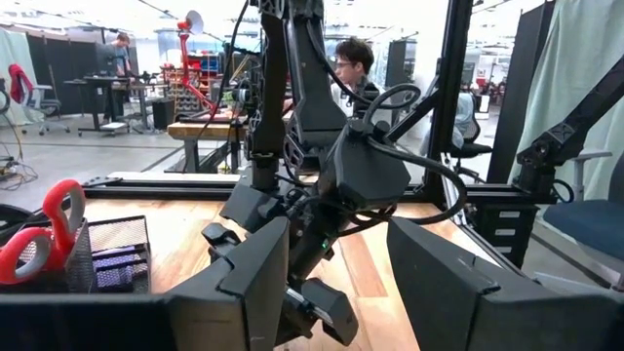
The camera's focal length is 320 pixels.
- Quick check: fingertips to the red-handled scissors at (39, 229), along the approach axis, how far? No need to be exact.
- approx. 10 cm
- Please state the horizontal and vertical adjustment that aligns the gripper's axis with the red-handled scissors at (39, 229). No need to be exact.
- left 21 cm / down 6 cm
